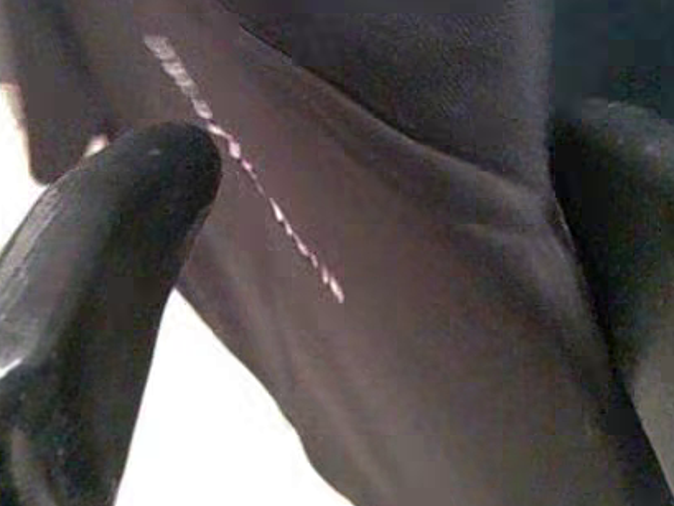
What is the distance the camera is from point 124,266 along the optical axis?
0.226 feet

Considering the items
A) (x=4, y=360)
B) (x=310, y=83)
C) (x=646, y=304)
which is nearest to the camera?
(x=4, y=360)

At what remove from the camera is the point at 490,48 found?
0.085 m

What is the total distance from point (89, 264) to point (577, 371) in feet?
0.215

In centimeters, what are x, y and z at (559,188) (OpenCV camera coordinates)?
(2.9, -0.9, 8.9)

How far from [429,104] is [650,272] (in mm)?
35

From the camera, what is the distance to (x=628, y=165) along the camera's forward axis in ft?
0.261

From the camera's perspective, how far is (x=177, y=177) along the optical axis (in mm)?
84

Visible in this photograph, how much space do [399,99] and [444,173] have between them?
14 millimetres

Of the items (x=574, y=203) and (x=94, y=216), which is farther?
(x=574, y=203)

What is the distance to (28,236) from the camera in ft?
0.212

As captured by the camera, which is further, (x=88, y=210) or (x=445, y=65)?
(x=445, y=65)

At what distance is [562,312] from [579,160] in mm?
20

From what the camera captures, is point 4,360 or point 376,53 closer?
point 4,360

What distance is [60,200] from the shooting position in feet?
0.225

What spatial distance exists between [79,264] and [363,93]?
5.8 centimetres

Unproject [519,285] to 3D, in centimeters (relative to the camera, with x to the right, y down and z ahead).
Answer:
(2.5, 0.4, 9.4)

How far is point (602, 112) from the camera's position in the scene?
84 millimetres

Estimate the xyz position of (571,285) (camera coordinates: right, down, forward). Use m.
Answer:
(0.031, 0.004, 0.091)

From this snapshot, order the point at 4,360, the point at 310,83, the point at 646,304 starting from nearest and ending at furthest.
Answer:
1. the point at 4,360
2. the point at 646,304
3. the point at 310,83

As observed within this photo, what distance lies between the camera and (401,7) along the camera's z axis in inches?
3.67

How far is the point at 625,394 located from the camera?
3.62 inches
